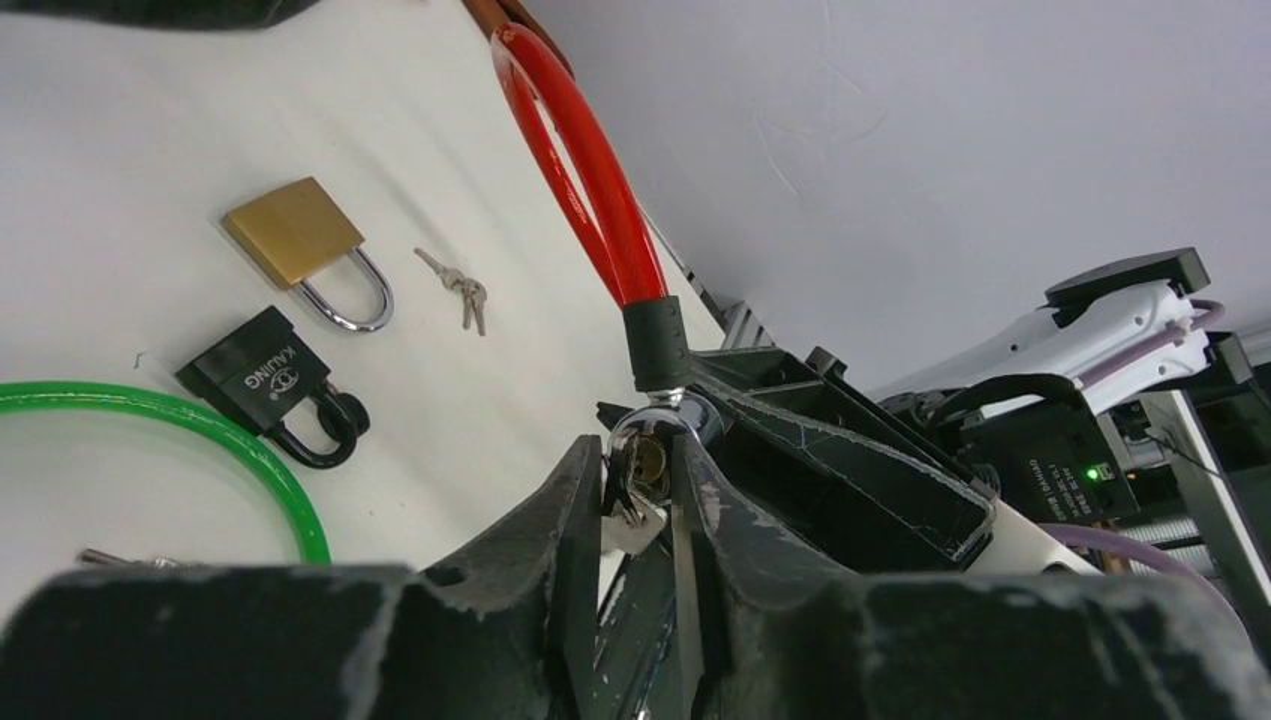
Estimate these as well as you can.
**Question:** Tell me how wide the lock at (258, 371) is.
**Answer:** Somewhere near 2.0 inches.

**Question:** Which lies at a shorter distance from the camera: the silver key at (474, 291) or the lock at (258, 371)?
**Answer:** It looks like the lock is nearer.

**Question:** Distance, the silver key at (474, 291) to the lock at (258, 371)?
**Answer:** It comes to 7.5 inches.

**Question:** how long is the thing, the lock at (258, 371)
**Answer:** About 3.5 inches.

